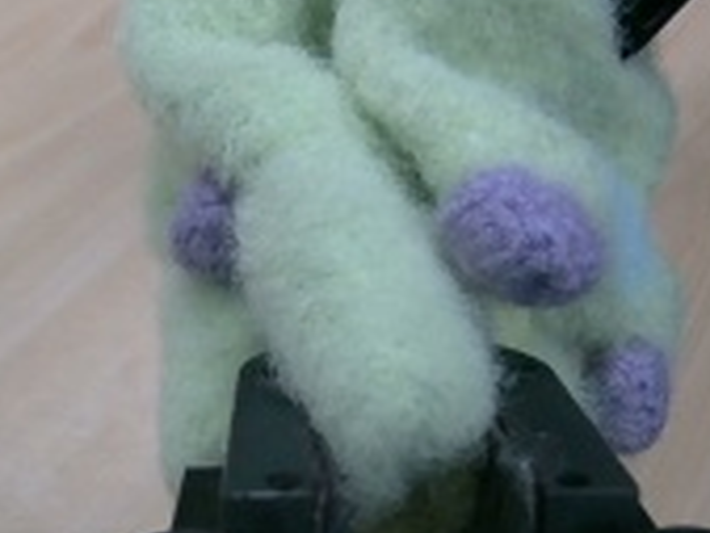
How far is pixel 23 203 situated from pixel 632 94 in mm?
188

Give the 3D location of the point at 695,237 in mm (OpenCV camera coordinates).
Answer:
(114, -9, 315)

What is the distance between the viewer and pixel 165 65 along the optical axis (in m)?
0.093

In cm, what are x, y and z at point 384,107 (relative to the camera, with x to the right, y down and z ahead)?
(0.3, -1.5, 9.0)

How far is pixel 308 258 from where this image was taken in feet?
0.262

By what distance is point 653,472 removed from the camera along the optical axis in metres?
0.256

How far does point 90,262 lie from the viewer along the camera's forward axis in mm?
257

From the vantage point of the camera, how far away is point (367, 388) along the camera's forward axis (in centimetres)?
7.4

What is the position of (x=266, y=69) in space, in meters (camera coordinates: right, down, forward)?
(-0.009, -0.019, 0.091)

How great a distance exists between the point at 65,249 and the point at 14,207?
2.1 cm

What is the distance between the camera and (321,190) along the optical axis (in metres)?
0.084

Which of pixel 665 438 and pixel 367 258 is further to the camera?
pixel 665 438

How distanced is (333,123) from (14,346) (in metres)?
0.175

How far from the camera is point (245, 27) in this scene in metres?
0.095

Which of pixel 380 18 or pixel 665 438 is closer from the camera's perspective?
pixel 380 18

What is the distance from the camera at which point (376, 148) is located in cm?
8.9

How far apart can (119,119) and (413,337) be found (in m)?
0.235

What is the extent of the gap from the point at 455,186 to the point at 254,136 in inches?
0.77

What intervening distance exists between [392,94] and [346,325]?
0.026m

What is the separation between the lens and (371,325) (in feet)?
0.247
